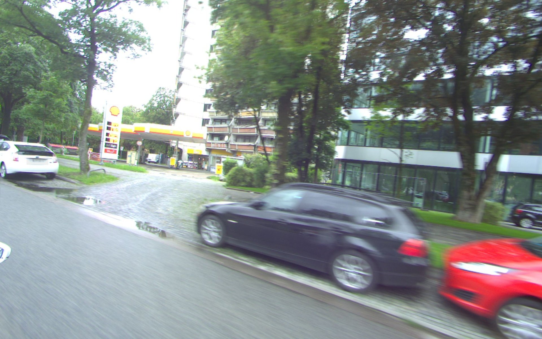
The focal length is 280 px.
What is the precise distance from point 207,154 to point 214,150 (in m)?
1.57

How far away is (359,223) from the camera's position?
13.0 ft

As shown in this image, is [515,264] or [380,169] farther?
[380,169]

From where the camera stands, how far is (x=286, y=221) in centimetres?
448

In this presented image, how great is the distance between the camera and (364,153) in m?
24.3

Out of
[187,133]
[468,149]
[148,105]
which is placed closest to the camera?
[468,149]

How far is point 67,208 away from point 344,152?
2169 cm

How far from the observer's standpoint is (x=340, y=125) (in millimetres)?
21440

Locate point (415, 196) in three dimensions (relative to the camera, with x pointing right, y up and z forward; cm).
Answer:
(1146, -146, 2220)

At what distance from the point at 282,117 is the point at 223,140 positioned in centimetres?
4823

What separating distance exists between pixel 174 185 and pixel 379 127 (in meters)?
12.2

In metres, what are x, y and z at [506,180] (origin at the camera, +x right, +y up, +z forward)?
(16.14, -0.22, 19.24)

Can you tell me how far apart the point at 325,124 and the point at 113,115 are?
18.9 meters

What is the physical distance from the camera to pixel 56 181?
479 inches

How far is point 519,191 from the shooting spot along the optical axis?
21.2 metres

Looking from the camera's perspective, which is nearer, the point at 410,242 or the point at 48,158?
the point at 410,242

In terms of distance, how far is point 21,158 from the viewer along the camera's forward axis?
1120cm

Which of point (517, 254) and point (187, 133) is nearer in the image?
point (517, 254)

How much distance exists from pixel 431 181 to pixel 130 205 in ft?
69.6

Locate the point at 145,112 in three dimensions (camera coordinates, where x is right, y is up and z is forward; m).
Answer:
(-28.30, 13.79, 62.30)

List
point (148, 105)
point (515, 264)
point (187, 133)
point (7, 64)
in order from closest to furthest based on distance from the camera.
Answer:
point (515, 264) < point (7, 64) < point (187, 133) < point (148, 105)

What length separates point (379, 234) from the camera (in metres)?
3.92

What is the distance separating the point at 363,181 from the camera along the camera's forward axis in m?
24.5
